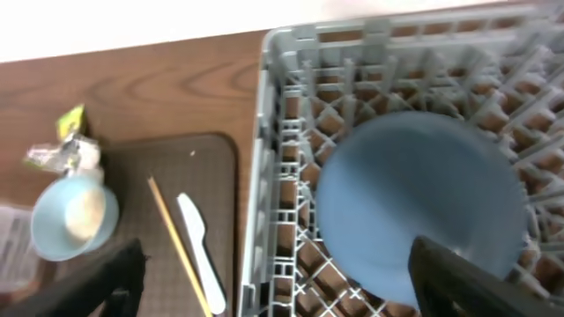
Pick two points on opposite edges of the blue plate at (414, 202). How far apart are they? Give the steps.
Actual size: about 18.0 cm
Opposite edges: (324, 239), (514, 171)
Apparent size = sqrt((514 - 324)^2 + (239 - 171)^2) = 202 px
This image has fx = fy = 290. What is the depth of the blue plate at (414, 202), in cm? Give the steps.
Distance from the camera = focal length * actual size / apparent size = 290 * 18.0 / 202 = 25.8 cm
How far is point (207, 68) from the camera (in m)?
0.519
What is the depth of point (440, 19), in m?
0.346
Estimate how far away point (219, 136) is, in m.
0.465
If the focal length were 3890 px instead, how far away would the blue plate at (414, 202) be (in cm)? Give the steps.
Distance from the camera = focal length * actual size / apparent size = 3890 * 18.0 / 202 = 346.6 cm
